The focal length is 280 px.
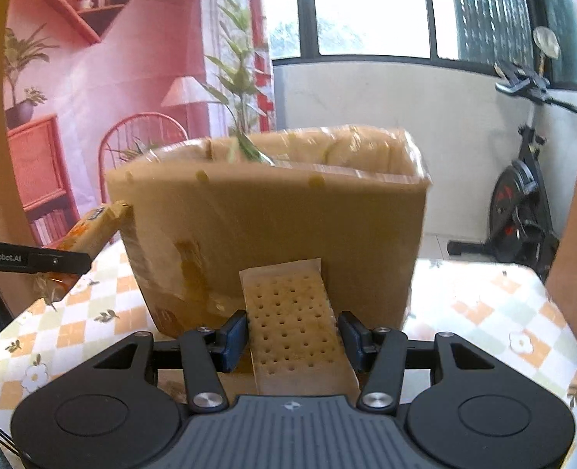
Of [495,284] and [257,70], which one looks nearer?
[495,284]

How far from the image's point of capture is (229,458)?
3.8 cm

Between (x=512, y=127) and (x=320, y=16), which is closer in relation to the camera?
(x=512, y=127)

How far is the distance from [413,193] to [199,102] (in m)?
1.176

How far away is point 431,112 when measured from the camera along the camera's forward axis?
4.292 feet

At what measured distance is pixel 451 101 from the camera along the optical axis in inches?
48.92

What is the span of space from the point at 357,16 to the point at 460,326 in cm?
174.8

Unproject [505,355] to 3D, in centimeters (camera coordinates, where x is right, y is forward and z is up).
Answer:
(26.4, 25.4, -14.4)

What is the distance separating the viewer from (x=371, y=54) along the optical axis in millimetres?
1382

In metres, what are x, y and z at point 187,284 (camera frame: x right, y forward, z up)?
(-0.098, 0.264, -0.047)

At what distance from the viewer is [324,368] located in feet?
0.385

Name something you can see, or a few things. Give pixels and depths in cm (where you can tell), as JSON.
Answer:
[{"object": "snack bar", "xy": [93, 229], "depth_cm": 21.1}, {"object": "exercise bike", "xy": [522, 205]}]

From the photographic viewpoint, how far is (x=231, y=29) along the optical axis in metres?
1.077

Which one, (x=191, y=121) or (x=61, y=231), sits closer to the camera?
(x=61, y=231)

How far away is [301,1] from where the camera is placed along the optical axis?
4.458 feet

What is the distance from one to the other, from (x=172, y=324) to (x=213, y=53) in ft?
3.908

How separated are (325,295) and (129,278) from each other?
1.480 ft

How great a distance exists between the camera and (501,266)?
16.69 inches
